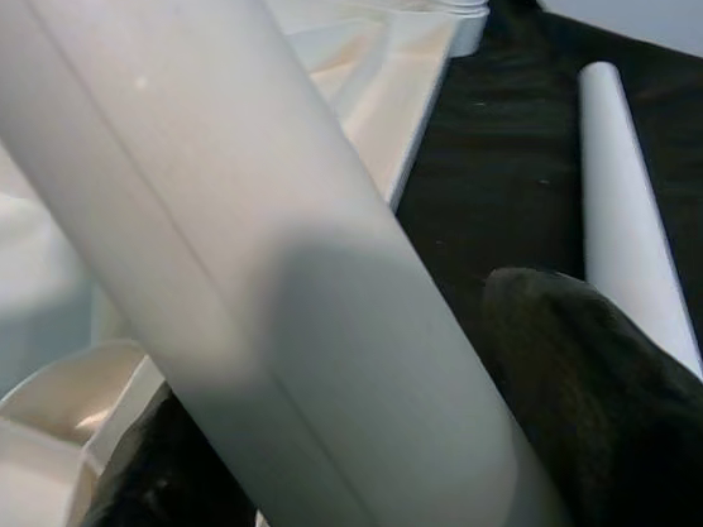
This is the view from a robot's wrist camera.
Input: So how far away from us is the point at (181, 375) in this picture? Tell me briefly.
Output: 0.060 metres or so.
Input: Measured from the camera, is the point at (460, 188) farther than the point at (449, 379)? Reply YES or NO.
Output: YES
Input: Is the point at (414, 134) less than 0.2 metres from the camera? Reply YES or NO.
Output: NO
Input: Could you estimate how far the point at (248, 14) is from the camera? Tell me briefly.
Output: Depth: 0.062 metres.
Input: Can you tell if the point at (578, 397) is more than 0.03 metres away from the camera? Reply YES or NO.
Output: YES
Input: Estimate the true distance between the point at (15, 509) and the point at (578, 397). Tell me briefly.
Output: Best guess: 0.136 metres.
